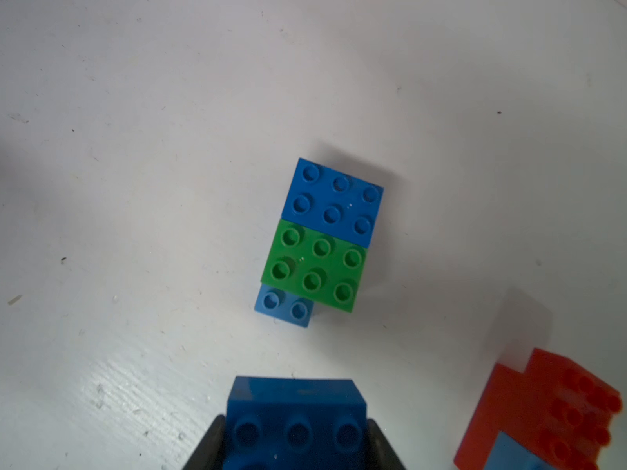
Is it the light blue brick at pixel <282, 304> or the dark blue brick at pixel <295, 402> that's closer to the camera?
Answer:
the dark blue brick
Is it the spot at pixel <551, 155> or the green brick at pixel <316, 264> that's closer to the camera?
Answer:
the green brick at pixel <316, 264>
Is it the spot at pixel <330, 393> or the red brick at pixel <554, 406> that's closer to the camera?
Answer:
the spot at pixel <330, 393>
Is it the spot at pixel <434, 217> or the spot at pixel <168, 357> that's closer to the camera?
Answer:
the spot at pixel <168, 357>
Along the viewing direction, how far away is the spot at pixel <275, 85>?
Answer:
about 0.183 m
